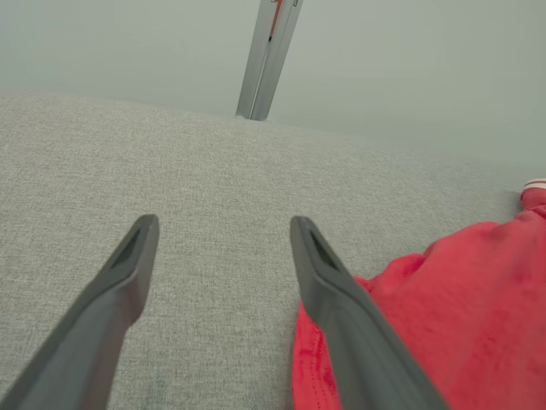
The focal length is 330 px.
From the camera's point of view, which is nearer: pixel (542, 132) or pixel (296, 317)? Pixel (296, 317) sits closer.
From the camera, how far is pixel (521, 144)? Maybe 37 in.
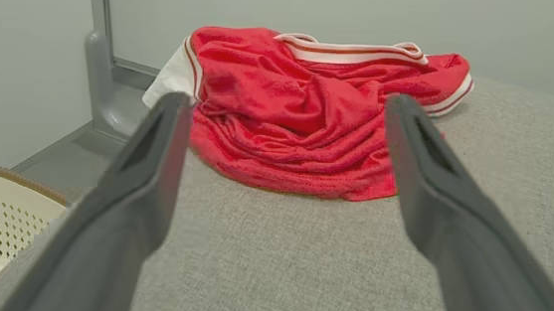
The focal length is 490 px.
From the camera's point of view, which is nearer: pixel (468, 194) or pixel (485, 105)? Pixel (468, 194) sits closer.
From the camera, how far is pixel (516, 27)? Maybe 30 in.
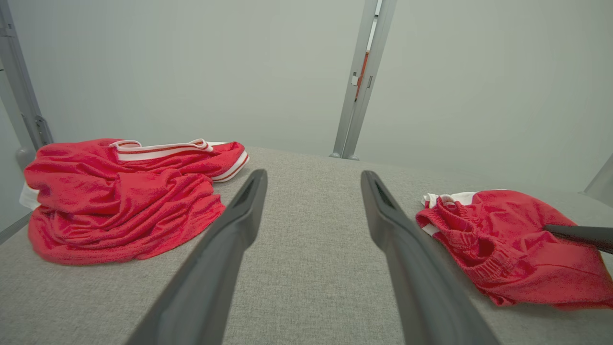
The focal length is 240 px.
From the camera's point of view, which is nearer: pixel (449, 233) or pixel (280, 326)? Pixel (280, 326) sits closer.
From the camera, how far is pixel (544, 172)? Maybe 32 in.
